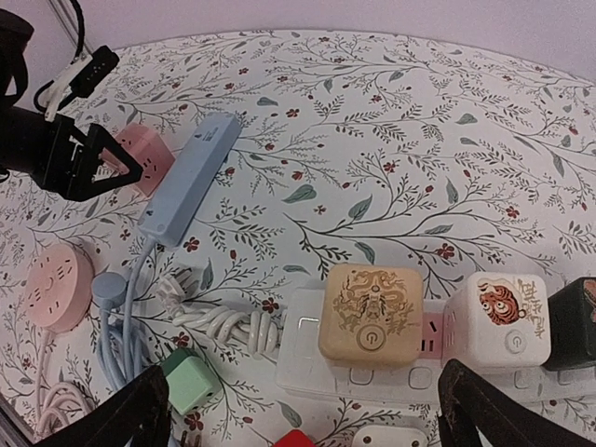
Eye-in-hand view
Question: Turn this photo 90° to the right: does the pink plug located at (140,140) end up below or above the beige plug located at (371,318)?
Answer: above

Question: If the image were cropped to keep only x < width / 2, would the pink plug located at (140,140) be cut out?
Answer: no

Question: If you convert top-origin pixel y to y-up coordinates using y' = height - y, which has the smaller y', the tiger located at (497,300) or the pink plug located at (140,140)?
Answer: the tiger

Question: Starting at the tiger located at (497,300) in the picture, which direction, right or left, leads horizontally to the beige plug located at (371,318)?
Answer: left

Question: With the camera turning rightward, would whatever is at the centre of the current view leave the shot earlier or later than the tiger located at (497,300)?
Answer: earlier

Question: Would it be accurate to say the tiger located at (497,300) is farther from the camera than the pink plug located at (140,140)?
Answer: no

